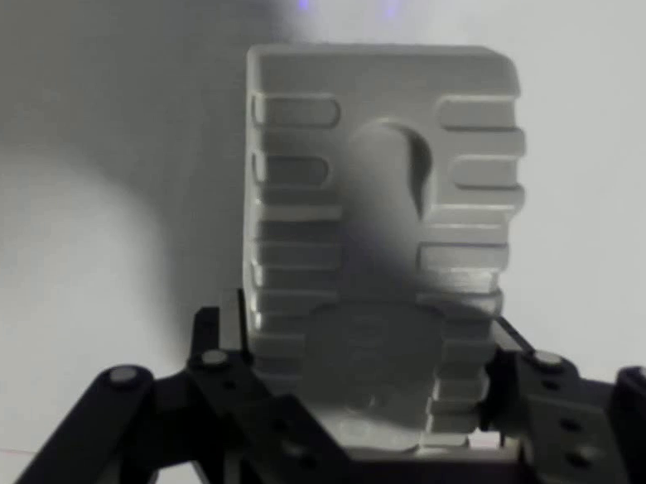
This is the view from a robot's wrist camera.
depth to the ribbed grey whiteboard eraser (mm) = 118
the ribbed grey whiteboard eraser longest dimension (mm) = 89
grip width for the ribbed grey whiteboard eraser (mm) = 54
